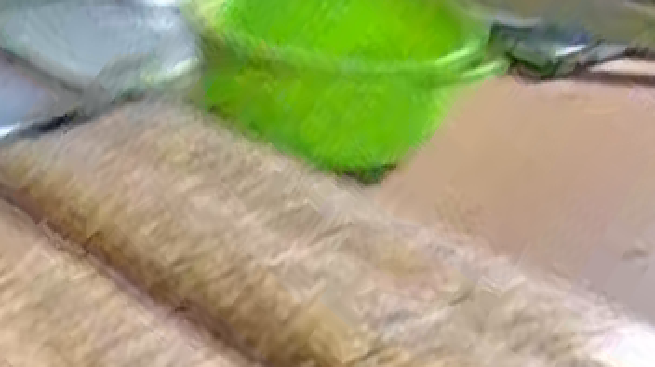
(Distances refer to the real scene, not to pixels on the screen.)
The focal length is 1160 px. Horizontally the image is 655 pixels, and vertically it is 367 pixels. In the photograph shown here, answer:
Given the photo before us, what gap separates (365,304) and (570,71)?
550 mm

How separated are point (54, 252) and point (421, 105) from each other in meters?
0.31

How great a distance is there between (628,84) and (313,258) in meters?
0.58

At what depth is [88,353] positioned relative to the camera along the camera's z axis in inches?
19.15

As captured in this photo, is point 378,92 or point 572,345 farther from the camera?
point 378,92

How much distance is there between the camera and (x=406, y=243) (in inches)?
22.99

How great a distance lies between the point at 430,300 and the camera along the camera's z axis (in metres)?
0.54

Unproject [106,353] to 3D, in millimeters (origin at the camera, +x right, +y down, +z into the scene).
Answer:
(-94, 72, 490)

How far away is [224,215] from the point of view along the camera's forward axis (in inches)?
23.22

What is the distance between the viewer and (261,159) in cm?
64.0

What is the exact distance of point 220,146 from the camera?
2.148 feet

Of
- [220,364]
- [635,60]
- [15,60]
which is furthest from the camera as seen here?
[635,60]

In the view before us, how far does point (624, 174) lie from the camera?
44.87 inches

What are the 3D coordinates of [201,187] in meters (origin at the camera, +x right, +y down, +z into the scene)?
(-0.066, 0.002, 0.612)

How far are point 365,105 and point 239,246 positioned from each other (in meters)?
0.24

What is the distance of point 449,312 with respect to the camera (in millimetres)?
533

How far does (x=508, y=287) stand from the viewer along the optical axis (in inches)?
21.59

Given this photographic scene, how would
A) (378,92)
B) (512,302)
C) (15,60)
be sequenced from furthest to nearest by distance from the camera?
(15,60) → (378,92) → (512,302)

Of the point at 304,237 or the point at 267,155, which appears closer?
the point at 304,237

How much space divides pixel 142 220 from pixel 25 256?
0.06 meters

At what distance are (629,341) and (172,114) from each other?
0.31 meters

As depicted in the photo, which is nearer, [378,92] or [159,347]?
[159,347]

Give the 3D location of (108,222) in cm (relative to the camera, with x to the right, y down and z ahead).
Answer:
(-10.9, 1.9, 57.5)
